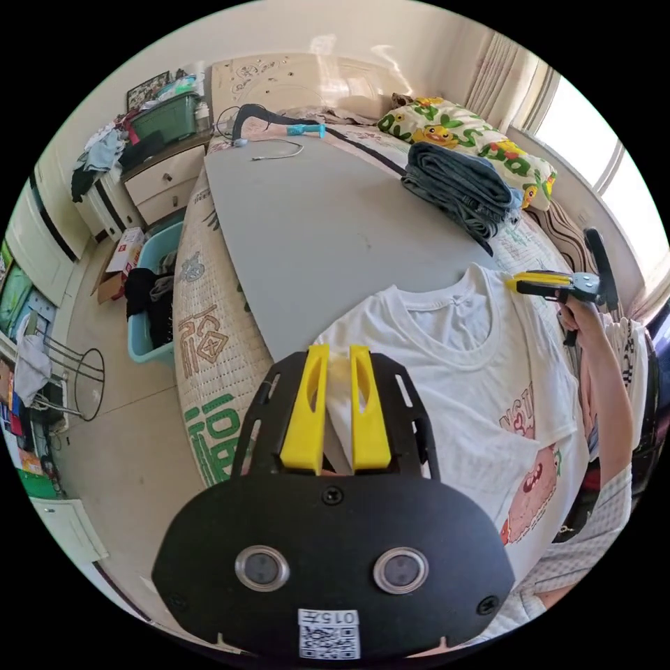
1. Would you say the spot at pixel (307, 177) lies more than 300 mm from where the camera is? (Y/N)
Y
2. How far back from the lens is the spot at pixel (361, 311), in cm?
23.0
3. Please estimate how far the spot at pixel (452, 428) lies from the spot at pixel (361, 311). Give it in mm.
176
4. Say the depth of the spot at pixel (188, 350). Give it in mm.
213
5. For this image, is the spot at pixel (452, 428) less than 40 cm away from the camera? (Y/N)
Y
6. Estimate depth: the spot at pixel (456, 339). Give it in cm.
23.8
